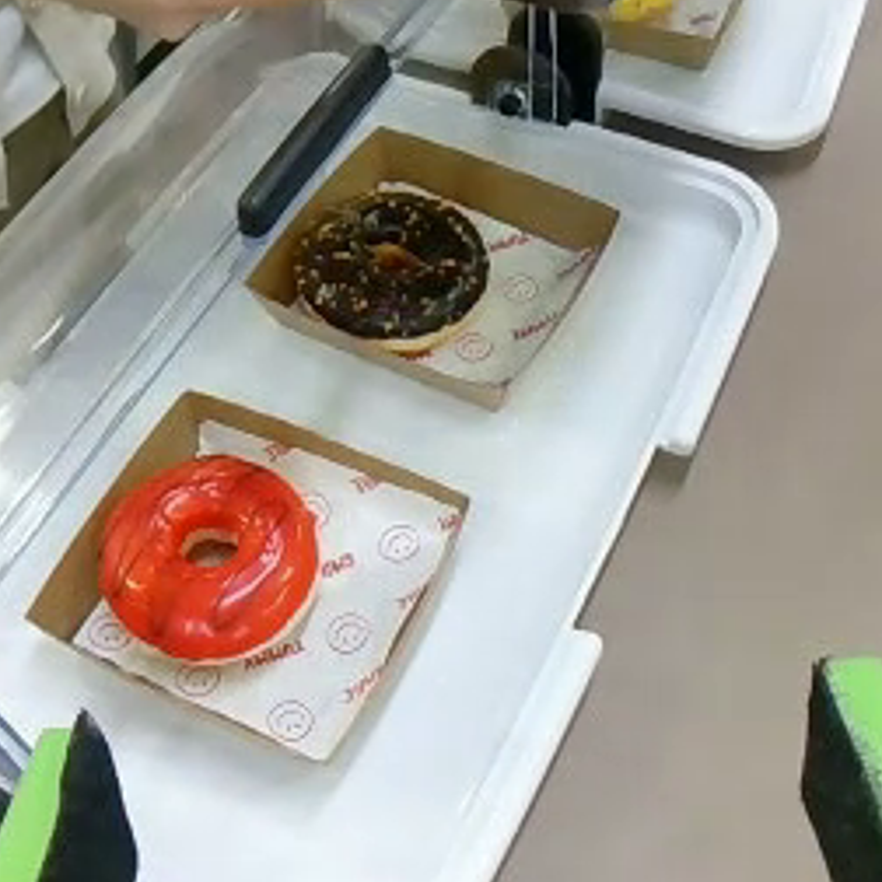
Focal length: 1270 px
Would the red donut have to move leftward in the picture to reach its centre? no
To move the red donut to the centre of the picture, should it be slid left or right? right
